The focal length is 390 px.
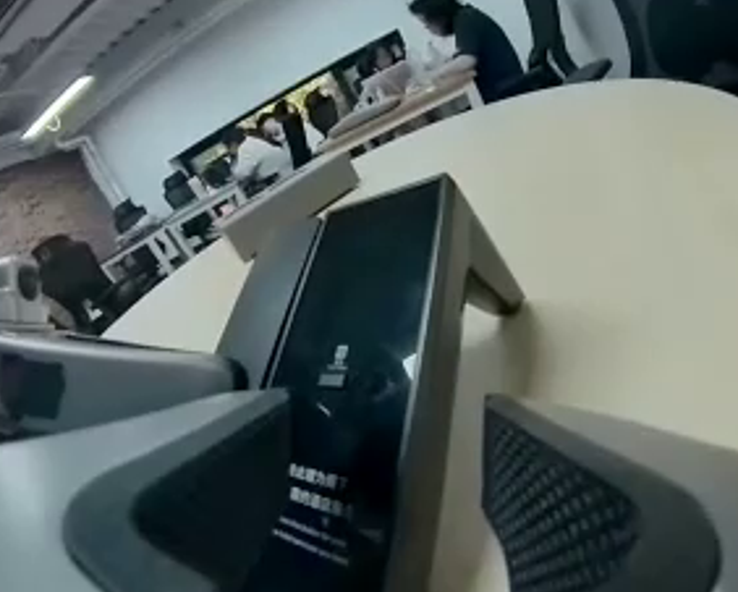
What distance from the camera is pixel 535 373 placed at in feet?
0.638

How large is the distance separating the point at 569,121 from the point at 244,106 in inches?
176.94

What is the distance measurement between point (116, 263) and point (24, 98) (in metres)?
2.136

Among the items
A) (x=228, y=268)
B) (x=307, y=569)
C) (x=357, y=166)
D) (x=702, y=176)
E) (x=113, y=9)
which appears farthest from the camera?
(x=113, y=9)

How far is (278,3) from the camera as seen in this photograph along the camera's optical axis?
346.6 centimetres

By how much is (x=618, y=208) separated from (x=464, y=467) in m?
0.208

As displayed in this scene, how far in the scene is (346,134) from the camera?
1689 millimetres

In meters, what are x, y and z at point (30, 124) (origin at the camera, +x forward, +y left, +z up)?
(3.393, 3.855, 1.700)

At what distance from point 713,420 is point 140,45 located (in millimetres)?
5244

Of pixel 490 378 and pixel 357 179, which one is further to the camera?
pixel 357 179

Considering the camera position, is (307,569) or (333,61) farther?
(333,61)

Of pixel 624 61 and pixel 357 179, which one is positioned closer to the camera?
pixel 357 179

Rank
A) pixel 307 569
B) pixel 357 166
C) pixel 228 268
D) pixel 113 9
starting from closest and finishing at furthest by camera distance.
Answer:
pixel 307 569
pixel 228 268
pixel 357 166
pixel 113 9

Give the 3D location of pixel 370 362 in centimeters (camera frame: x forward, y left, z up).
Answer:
(13.2, 0.0, -2.2)

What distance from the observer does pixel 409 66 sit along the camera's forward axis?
202.4 cm

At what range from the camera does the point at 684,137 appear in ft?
0.862

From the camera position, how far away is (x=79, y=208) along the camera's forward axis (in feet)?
14.477

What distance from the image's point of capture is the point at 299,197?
0.602 metres

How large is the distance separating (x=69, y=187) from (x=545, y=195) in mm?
5807

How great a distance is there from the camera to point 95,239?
4538 mm

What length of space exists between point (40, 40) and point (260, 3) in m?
2.269

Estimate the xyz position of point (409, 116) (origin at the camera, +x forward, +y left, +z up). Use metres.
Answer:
(1.547, -0.171, 0.755)

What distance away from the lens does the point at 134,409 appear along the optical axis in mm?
131
